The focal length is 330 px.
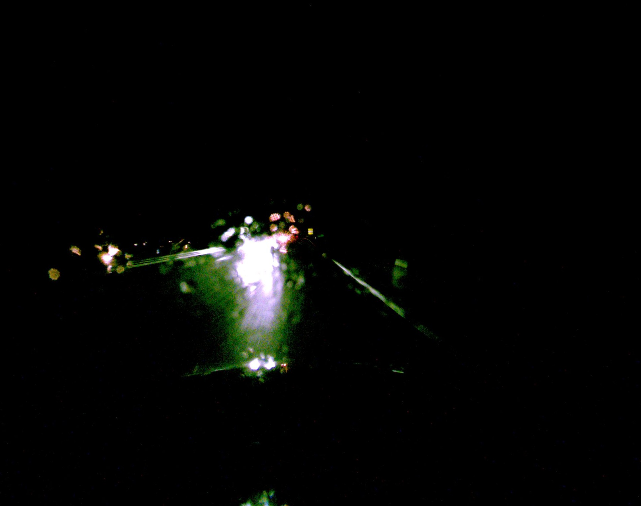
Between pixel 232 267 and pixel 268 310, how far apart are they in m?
9.73

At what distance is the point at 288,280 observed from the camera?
11.2m

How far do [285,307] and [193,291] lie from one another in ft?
11.5

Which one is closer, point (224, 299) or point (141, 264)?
point (224, 299)

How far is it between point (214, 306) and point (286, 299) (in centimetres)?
173

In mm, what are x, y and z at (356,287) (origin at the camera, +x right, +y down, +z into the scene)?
(1035, 988, 9626)

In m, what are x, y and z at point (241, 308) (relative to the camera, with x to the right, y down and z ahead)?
(-1.69, 1.18, 6.92)

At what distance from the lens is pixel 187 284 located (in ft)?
34.2

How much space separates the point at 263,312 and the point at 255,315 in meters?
0.18

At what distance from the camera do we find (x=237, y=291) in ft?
29.9

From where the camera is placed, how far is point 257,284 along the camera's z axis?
10.2 m

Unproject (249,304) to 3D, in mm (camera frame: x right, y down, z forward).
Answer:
(-1584, 1137, 7308)

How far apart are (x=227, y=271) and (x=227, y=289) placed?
17.5 ft

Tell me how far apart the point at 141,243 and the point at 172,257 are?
12.8 feet

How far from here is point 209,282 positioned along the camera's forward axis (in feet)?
35.3

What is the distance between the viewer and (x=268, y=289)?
30.3ft

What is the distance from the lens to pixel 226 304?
7253 mm

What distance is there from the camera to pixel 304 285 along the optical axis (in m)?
9.85

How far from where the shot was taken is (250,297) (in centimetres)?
834
